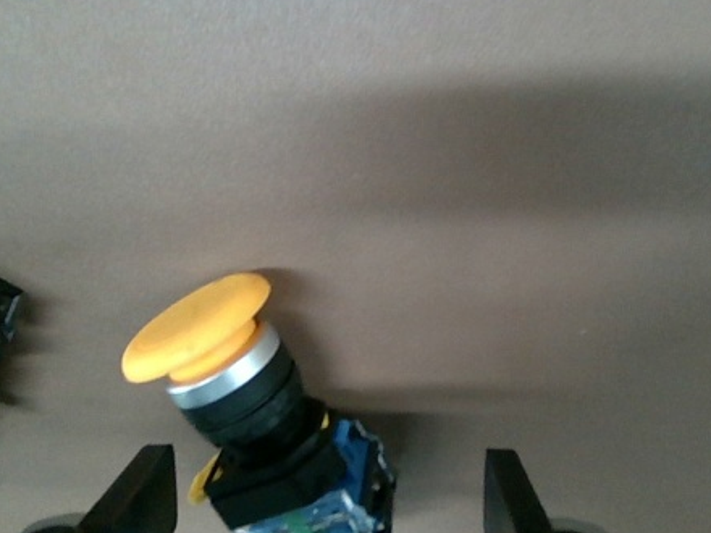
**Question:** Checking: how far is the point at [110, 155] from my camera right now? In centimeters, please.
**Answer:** approx. 16.0 centimeters

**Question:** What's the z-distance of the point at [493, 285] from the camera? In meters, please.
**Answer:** approx. 0.157 meters

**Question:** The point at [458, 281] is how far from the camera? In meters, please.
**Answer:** approx. 0.158 meters

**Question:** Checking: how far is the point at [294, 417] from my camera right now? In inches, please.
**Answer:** approx. 6.1 inches

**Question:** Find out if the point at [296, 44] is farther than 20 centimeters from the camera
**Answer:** no

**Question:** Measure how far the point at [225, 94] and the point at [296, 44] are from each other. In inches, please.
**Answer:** approx. 0.8 inches

